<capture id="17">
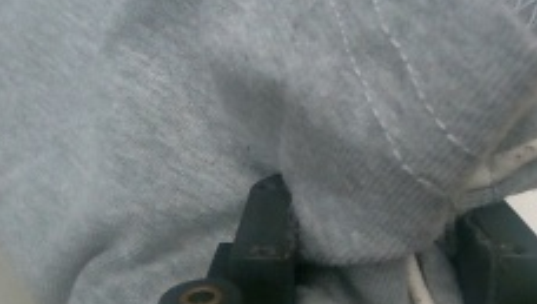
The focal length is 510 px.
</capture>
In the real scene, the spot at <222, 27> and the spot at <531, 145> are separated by 2.2 inches, point to point.
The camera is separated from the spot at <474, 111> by 2.7 inches.
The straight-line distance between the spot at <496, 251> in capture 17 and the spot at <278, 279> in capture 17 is 1.3 inches.
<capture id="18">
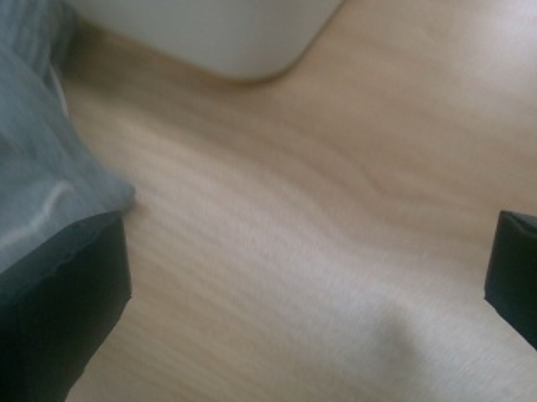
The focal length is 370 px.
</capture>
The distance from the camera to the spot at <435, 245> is 5.6 inches.
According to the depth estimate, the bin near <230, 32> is 8.0 inches from the camera.
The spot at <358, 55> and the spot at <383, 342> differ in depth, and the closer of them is the spot at <383, 342>.
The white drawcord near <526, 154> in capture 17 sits 3.1 inches from the camera.
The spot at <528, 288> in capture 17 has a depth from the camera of 2.8 inches.
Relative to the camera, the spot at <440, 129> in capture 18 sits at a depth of 6.6 inches.
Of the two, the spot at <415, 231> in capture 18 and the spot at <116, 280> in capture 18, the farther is the spot at <415, 231> in capture 18.
